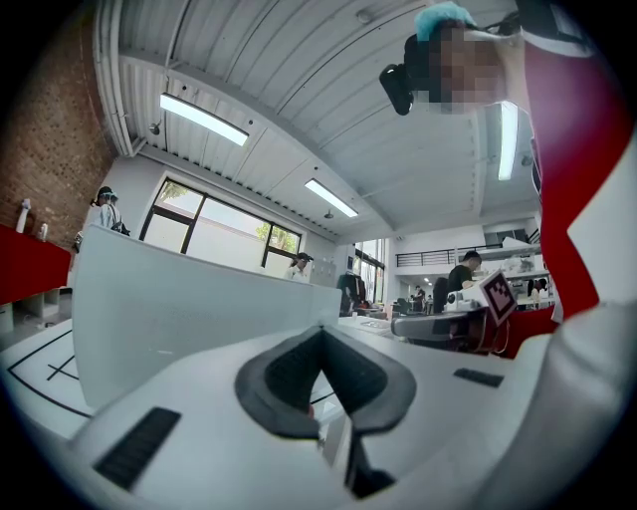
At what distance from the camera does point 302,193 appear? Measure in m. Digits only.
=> 3.0
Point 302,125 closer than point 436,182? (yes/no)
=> Yes
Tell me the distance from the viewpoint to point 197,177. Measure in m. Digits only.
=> 2.3
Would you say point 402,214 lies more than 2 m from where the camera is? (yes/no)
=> Yes
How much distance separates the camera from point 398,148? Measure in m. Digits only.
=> 1.7
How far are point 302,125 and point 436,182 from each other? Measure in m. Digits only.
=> 2.3
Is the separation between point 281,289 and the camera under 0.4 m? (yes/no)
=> Yes
